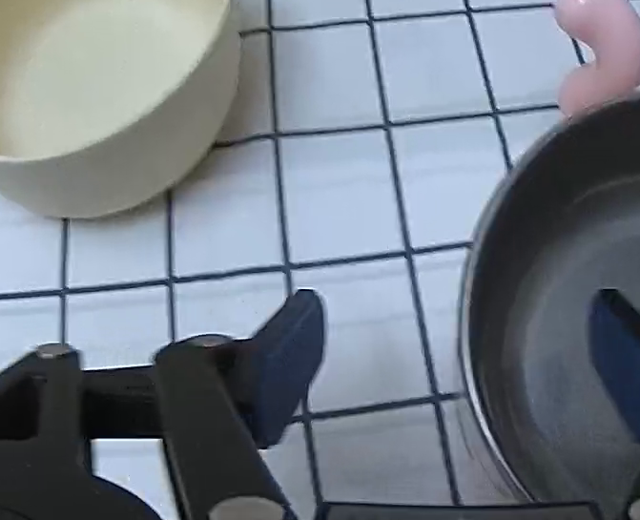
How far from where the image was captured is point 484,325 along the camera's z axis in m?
0.155

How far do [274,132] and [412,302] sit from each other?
7.6 cm

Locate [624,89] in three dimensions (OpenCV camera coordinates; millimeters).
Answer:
(79, -44, 171)

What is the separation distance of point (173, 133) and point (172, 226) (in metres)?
0.040

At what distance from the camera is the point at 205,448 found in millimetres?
79

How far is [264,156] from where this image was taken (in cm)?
24.2

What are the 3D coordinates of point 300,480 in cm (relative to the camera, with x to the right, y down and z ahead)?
(-0.7, 6.5, 20.4)

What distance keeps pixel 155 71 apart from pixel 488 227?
153 mm

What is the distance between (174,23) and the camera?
0.821ft

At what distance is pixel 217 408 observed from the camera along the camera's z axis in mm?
87

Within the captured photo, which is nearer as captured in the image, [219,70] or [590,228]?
[590,228]

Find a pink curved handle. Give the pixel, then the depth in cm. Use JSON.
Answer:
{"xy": [605, 57], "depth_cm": 17.0}

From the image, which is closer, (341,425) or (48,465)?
(48,465)

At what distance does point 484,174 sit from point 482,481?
0.333 ft

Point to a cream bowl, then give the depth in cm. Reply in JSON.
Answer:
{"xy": [75, 52], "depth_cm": 25.5}

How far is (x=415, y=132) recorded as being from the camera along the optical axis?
24.2cm

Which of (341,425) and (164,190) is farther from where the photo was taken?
(164,190)

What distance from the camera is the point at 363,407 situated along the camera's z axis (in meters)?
0.211

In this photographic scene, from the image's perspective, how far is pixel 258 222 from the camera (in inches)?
9.20
